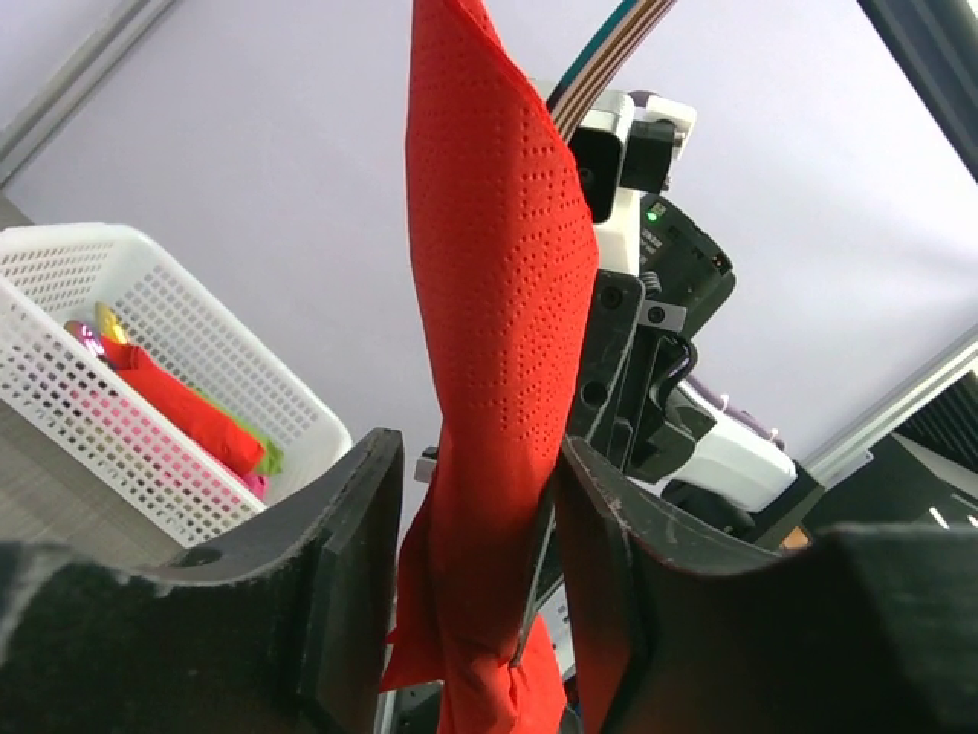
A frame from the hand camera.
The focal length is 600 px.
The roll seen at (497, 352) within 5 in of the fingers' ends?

Yes.

